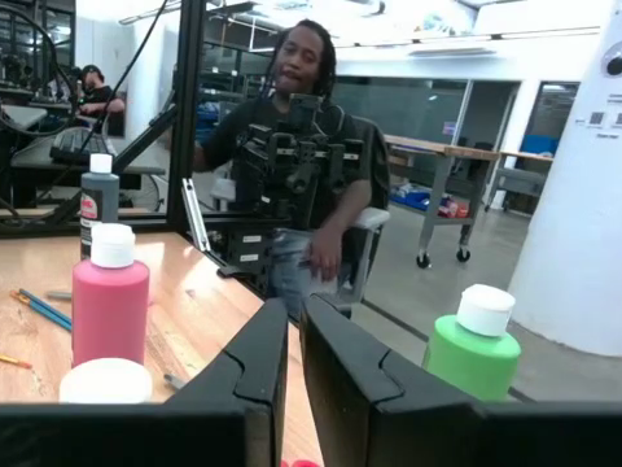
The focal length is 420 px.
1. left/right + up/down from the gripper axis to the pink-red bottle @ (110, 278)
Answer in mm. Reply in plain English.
To line the gripper up with the pink-red bottle @ (110, 278) in its own frame, it should move 98 mm left and 58 mm down.
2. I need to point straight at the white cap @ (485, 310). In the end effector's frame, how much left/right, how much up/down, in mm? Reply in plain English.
The in-plane displacement from the gripper axis to the white cap @ (485, 310) amounts to 126 mm right and 67 mm down.
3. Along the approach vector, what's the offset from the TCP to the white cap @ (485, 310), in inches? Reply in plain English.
The forward distance from the fingertips along the tool axis to the white cap @ (485, 310) is 4.6 in.
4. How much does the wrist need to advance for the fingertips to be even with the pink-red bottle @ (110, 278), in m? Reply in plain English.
The gripper's remaining advance to be level with the pink-red bottle @ (110, 278) is 0.141 m.
